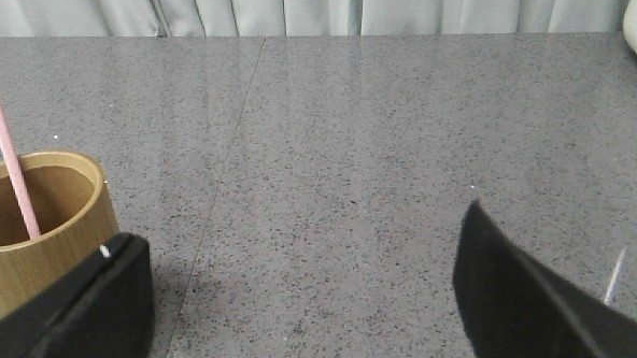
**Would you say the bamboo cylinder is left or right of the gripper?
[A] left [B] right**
A

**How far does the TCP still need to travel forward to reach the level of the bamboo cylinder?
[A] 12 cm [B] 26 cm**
A

